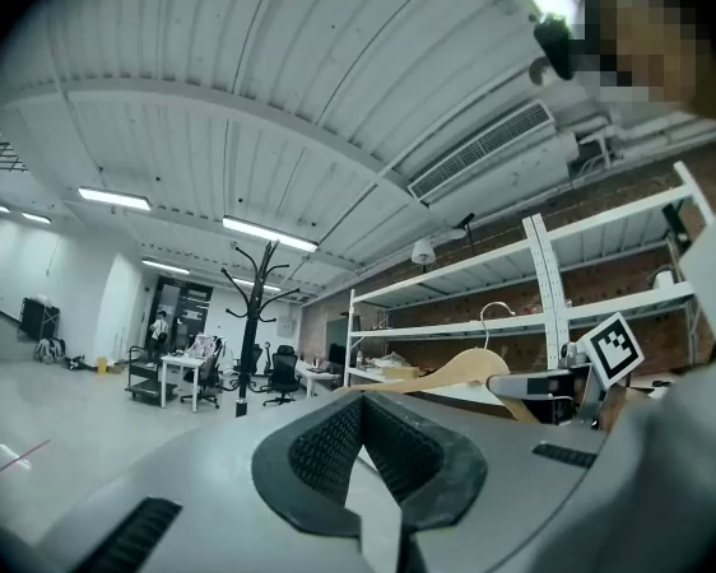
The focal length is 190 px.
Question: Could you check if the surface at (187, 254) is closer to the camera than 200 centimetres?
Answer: Nope

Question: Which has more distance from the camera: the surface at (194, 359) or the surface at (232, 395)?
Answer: The surface at (232, 395)

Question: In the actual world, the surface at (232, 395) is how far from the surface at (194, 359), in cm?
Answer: 131 centimetres

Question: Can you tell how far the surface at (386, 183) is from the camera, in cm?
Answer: 167 centimetres

